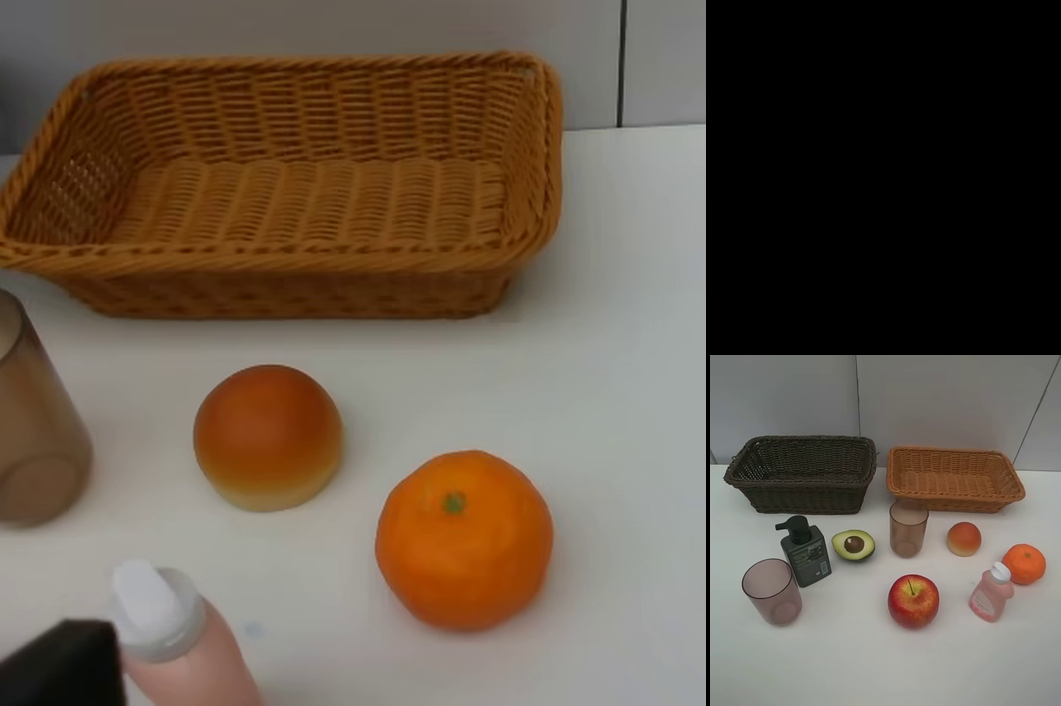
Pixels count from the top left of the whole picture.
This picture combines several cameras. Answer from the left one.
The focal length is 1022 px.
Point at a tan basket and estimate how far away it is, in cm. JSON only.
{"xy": [283, 168], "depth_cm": 65.2}
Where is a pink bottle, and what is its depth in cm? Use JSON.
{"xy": [205, 697], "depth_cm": 32.5}
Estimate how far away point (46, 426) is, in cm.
44.9
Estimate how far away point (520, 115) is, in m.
0.626
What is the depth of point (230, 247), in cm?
50.5
